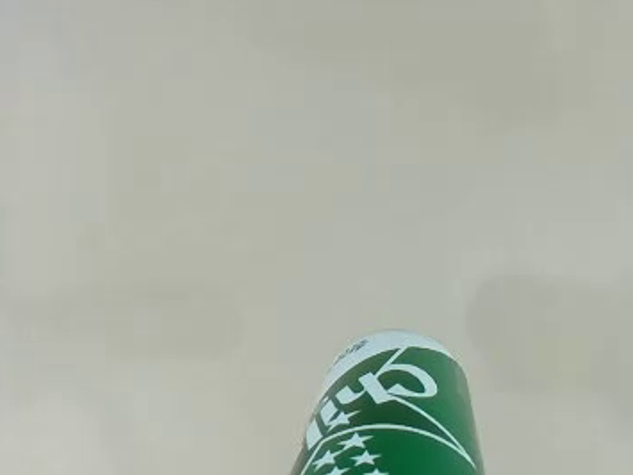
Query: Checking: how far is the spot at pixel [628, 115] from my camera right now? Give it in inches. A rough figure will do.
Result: ~13 in
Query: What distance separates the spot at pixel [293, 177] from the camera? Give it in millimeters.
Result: ~402 mm
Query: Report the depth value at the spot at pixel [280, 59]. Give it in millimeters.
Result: ~403 mm
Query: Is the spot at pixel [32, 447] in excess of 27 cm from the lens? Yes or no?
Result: Yes
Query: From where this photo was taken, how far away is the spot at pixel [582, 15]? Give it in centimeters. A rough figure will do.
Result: ~35 cm
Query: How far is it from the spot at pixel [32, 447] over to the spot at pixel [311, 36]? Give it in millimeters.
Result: ~383 mm
